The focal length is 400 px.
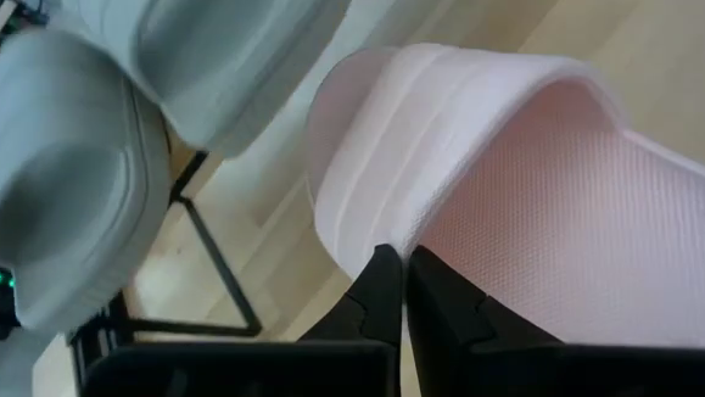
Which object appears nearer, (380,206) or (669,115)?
(380,206)

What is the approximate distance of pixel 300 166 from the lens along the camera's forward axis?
357 mm

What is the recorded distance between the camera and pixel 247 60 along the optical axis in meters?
0.135

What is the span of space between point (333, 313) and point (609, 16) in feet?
0.909

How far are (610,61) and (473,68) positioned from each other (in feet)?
0.577

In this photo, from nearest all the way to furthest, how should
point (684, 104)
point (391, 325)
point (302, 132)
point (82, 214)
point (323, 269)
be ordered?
point (391, 325)
point (82, 214)
point (684, 104)
point (323, 269)
point (302, 132)

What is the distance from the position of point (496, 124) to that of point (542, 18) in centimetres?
22.6

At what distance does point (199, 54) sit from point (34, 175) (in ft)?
0.274

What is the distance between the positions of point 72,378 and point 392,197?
0.485m

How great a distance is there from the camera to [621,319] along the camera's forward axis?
0.418 feet

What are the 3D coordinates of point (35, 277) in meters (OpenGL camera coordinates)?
(-0.129, -0.032, -0.159)

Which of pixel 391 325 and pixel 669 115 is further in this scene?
pixel 669 115

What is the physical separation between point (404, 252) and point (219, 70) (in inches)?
3.93

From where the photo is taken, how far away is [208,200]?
0.421 metres

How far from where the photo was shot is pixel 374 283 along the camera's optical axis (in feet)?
0.266

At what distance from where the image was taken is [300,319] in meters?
0.296

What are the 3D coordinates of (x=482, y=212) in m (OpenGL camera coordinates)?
(0.047, -0.005, -0.141)

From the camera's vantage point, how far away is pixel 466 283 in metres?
0.080

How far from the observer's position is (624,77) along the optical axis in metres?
0.226

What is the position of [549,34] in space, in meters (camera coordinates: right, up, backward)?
(0.133, 0.111, -0.264)

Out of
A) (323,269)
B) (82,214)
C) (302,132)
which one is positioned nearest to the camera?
(82,214)

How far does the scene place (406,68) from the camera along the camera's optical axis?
0.442 feet

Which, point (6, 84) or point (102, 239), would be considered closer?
point (102, 239)
